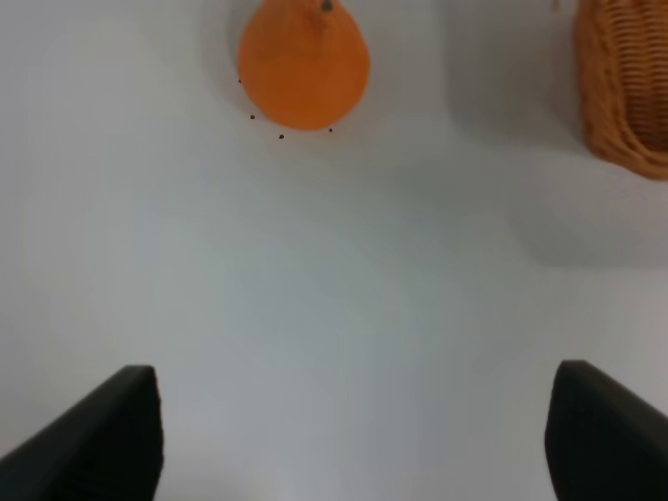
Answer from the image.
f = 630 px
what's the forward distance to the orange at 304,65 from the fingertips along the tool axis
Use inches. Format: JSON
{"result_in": 12.4}
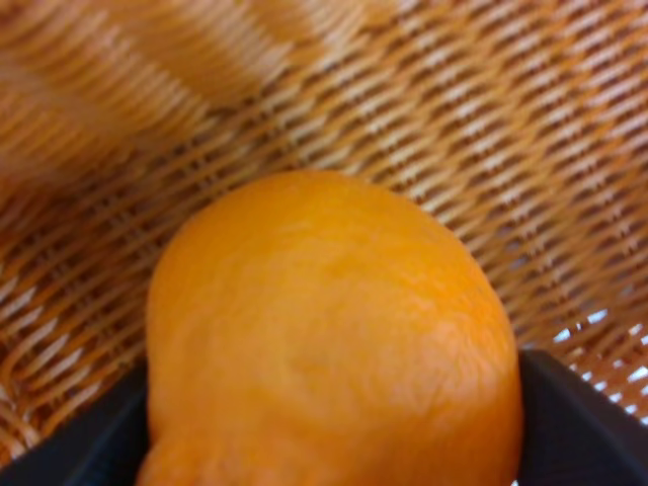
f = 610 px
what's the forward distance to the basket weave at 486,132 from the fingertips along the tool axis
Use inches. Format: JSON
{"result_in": 1.9}
